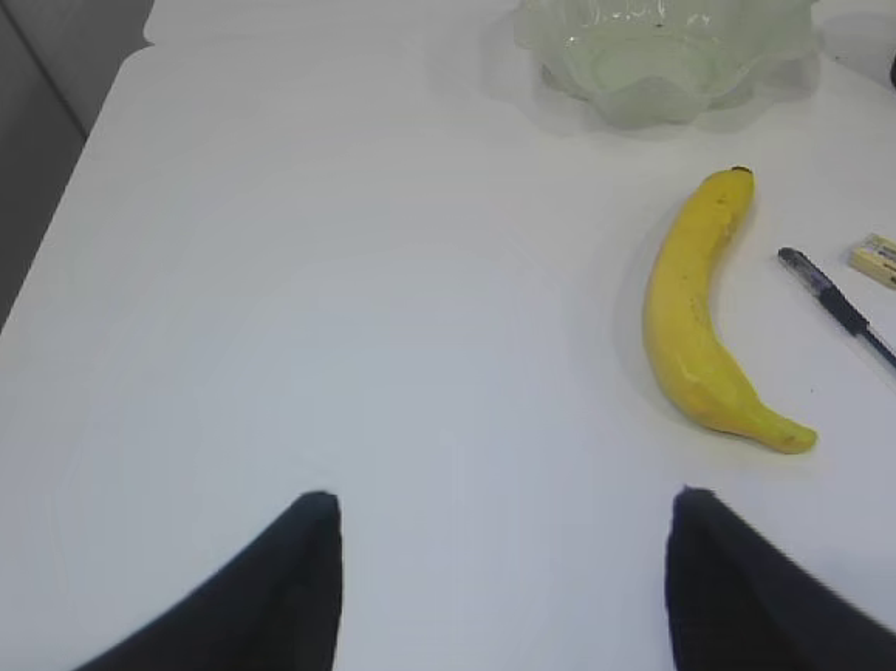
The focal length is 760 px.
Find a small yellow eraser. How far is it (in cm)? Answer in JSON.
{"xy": [885, 260], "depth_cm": 43.7}
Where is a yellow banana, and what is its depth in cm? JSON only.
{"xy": [697, 317], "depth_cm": 39.0}
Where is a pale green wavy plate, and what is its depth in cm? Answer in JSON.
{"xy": [667, 56], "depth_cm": 59.6}
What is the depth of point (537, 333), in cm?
43.7
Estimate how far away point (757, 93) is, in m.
0.559
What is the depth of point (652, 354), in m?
0.395
